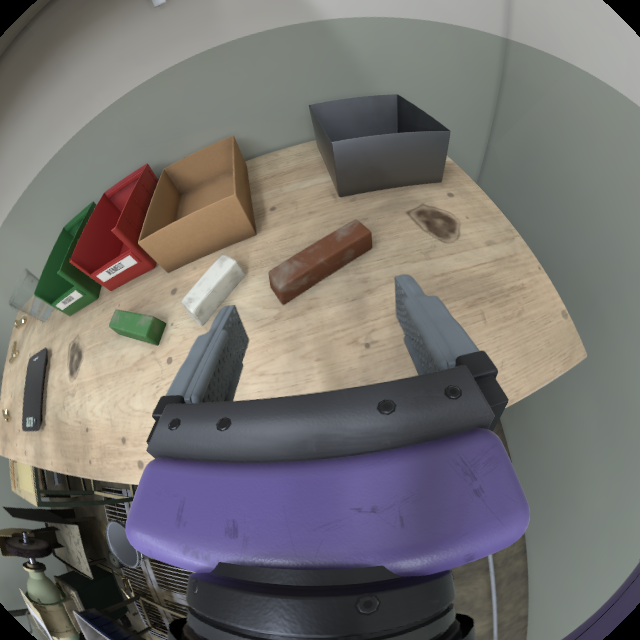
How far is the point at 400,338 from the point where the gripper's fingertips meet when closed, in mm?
168

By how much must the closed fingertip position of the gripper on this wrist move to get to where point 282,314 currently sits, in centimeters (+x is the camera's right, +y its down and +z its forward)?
(-4.6, -0.1, 17.4)

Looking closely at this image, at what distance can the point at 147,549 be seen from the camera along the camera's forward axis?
0.106 feet

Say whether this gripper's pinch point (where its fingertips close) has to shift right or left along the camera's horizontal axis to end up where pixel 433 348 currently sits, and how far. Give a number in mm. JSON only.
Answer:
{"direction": "right", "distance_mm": 44}

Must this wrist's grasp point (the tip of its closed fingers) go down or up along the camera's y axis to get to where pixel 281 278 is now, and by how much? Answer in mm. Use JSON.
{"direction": "up", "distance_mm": 45}

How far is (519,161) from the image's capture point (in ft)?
1.557

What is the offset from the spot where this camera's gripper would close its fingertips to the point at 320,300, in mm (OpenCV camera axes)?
(3, -19, 173)

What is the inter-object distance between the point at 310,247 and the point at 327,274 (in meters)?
0.042

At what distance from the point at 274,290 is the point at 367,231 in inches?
5.69

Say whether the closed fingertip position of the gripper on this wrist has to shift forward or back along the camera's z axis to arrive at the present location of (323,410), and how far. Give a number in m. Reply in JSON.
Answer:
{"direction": "back", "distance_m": 0.091}

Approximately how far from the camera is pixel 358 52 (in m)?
0.328

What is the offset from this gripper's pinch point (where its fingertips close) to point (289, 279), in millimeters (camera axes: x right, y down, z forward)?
(-35, -43, 153)

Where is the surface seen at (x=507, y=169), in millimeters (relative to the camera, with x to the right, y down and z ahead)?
(567, -455, 538)

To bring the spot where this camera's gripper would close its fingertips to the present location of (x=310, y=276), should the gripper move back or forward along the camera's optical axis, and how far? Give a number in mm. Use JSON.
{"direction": "forward", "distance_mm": 165}

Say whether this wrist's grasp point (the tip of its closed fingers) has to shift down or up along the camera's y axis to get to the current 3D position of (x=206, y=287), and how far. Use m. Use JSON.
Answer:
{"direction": "up", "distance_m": 0.038}

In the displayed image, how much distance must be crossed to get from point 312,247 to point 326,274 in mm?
40

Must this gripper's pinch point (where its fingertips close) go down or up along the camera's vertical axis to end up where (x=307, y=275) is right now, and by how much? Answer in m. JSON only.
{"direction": "up", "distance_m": 0.049}

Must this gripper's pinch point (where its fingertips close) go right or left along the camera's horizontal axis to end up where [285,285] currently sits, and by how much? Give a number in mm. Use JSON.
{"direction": "left", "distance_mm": 40}

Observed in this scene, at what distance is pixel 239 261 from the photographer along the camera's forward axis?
14.97 inches

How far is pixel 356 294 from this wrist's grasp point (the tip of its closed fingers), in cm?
17.7
